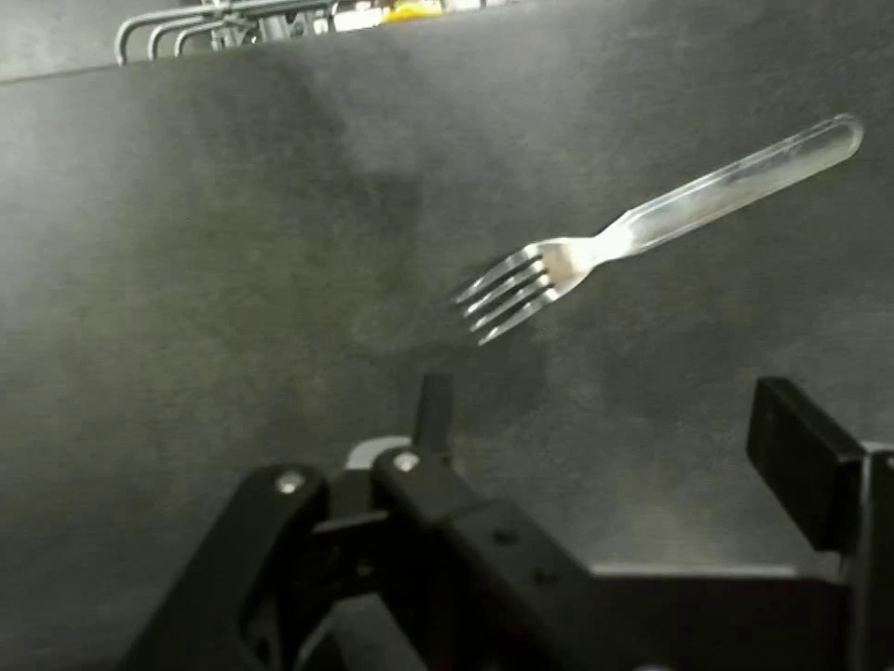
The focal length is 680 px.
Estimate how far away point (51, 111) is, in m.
0.216
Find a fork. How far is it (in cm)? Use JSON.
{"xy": [660, 221], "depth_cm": 27.1}
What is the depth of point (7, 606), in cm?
27.6
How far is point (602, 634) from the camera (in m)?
0.073
